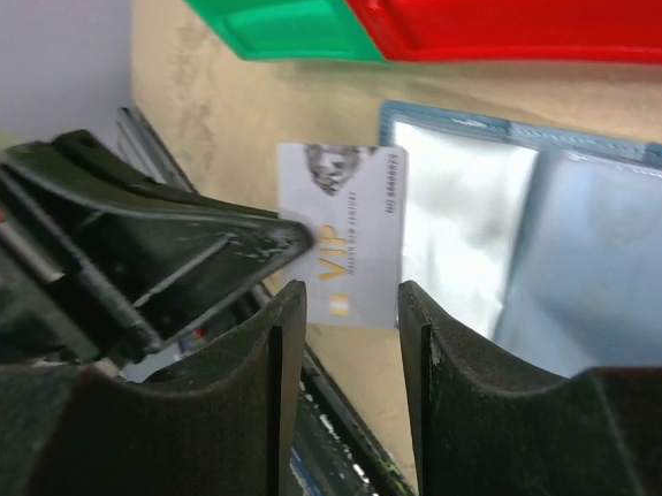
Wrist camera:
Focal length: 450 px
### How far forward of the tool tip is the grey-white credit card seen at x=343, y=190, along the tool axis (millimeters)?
55 mm

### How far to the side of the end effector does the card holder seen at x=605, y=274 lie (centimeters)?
7.5 cm right

